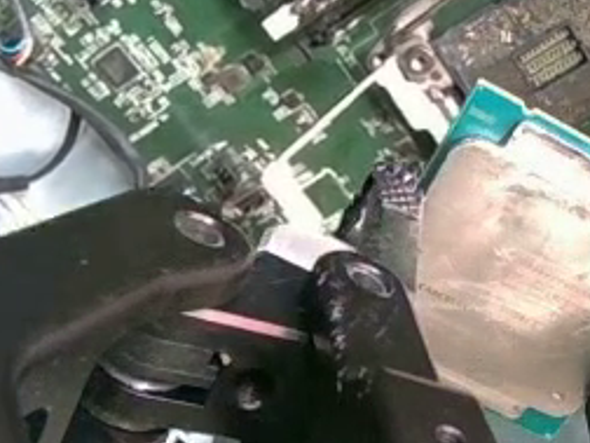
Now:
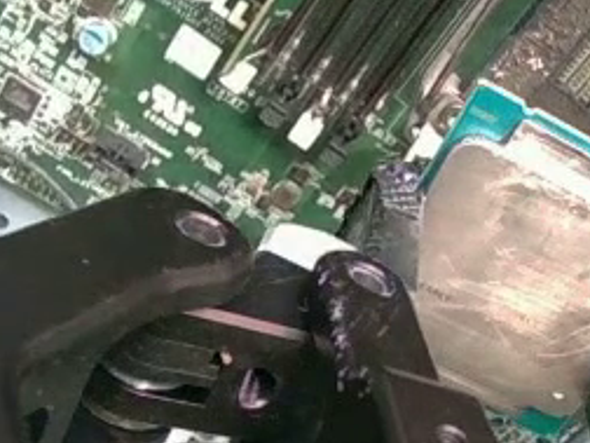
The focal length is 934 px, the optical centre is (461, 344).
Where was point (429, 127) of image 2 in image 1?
[394, 62]
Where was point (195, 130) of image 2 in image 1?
out of view
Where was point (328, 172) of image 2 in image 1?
[284, 69]
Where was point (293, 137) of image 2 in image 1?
[267, 25]
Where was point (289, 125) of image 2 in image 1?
[265, 12]
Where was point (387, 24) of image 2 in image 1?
out of view
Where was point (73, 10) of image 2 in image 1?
out of view
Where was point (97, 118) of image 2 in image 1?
out of view
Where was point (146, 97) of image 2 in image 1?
out of view
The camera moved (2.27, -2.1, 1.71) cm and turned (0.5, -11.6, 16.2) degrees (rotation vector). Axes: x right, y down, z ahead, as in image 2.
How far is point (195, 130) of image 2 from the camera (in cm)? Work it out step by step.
Same point in image 1: out of view, so can't triangulate
Estimated depth: about 28.5 cm
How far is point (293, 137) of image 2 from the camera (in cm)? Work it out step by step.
Same point in image 1: (267, 25)
Lens distortion: small
Corrected for the turn = (267, 25) rotated by (-0.5, 11.6, -16.2) degrees = (380, 82)
Disparity in x = 380 - 293 = 87 px
Pixels from centre = 380 - 461 = -81 px
Depth = (focal length * move right - pixels from centre * move ahead) / disparity = (934 * 2.27 - (-81) * 1.71) / 87 = (2120.18 - (-138.51)) / 87 = 2258.69 / 87 = 26.0 cm
